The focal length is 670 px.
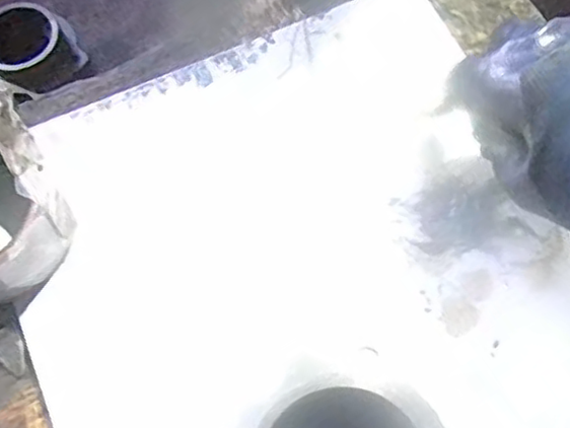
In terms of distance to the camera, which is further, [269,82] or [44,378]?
[269,82]

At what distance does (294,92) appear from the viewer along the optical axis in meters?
0.406

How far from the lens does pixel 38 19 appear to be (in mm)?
691

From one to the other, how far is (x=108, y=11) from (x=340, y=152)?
0.471 meters

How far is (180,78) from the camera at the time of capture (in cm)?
40.8

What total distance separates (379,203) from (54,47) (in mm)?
453

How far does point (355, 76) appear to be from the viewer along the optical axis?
0.408 metres

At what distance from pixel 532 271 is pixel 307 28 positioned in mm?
200

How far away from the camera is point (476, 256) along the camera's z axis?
0.367 metres

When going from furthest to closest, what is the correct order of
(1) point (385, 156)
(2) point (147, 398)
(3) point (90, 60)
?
(3) point (90, 60) → (1) point (385, 156) → (2) point (147, 398)

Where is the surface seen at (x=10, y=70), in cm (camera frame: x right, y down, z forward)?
(-27.4, -14.3, 67.0)

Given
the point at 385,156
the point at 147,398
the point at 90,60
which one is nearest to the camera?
the point at 147,398

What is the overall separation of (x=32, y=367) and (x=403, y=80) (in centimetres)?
26.7

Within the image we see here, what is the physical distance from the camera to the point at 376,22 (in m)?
0.417

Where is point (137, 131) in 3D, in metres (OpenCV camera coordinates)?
(-0.088, -0.049, 0.400)

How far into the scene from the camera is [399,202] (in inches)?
14.87

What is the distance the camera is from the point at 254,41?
418mm

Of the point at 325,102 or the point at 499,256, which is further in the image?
the point at 325,102

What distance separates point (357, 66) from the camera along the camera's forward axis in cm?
41.0

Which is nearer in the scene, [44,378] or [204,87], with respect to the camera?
[44,378]

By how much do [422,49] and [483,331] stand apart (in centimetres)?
17.7

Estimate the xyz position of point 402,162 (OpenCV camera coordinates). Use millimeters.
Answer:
(69, -30, 388)
